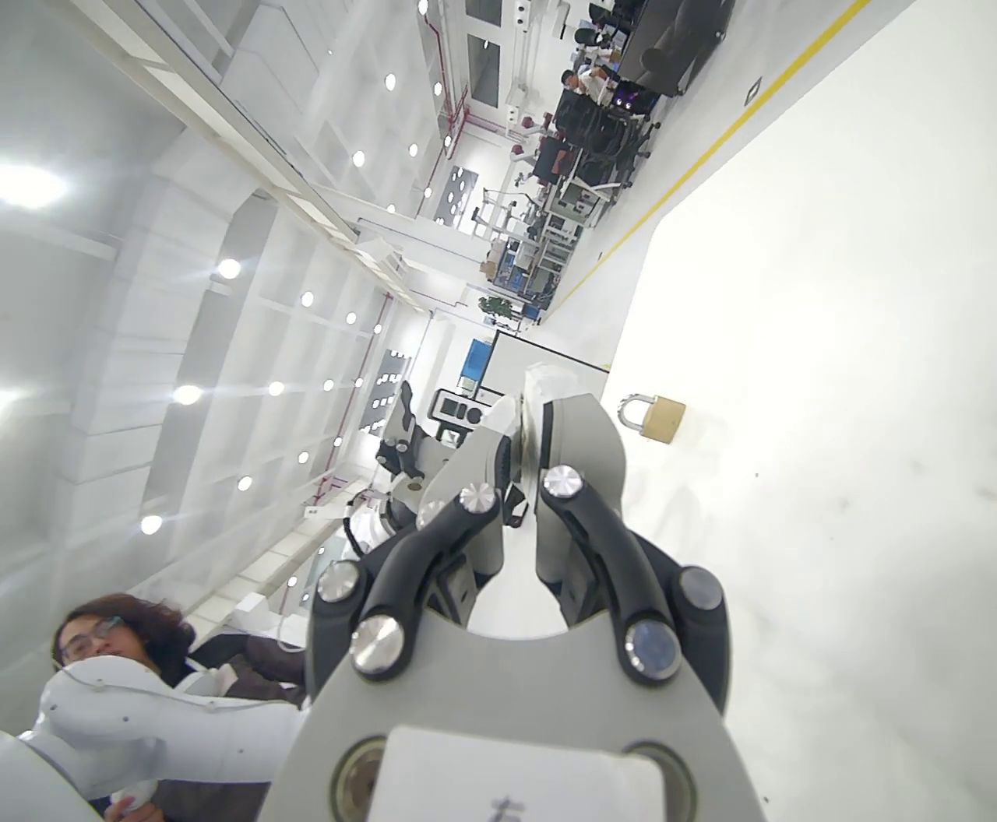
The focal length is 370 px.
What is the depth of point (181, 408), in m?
3.596
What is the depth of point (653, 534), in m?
0.350
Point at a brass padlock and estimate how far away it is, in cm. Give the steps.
Position in the image: (663, 415)
Opposite edges: (643, 435), (656, 396)
Size in the image = √((656 − 643)² + (435 − 396)²) = 41 px
Real size ≈ 4.1 cm
Distance from the camera = focal length × real size ÷ size in the image = 370 × 4.1 ÷ 41 = 37.0 cm
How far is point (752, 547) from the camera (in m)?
0.232
